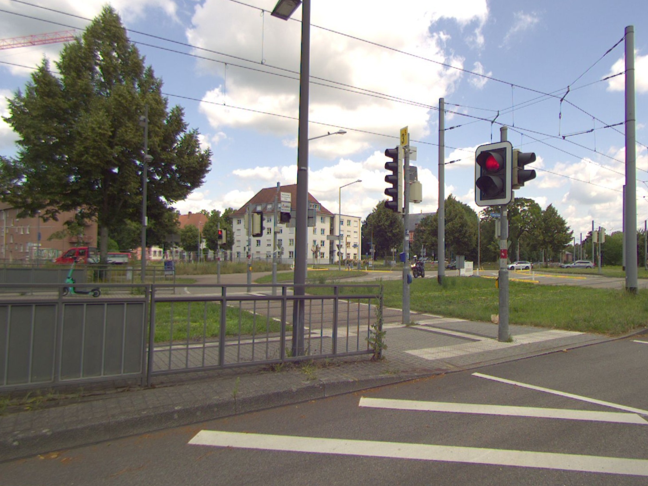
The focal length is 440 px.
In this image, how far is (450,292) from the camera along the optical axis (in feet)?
50.0

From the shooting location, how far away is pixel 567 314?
871 cm

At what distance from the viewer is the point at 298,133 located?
5300 mm

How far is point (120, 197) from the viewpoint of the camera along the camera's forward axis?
26236 mm

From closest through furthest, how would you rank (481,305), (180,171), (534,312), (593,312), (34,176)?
(593,312) → (534,312) → (481,305) → (34,176) → (180,171)

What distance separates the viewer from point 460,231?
7168 cm

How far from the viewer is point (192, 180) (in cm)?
2773

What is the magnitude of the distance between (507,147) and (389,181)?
2860 mm

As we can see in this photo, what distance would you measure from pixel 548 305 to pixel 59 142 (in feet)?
90.1

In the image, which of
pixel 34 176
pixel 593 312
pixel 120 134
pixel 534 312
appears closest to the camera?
pixel 593 312

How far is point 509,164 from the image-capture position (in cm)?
700

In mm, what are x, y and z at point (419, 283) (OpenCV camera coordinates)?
(4406, 1795, 19747)

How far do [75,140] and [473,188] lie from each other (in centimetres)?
2161

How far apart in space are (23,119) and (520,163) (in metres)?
24.6

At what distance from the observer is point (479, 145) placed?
7.20 meters

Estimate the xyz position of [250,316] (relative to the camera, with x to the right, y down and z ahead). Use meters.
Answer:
(-1.59, 1.56, 9.72)

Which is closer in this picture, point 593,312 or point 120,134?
point 593,312

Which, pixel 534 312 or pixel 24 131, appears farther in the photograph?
pixel 24 131

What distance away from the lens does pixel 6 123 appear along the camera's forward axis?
75.3 feet

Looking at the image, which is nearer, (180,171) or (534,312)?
(534,312)

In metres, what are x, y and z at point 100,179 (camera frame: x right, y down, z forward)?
(-12.68, -3.46, 25.89)

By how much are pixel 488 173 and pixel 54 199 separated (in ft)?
80.7

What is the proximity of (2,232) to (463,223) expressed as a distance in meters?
79.1
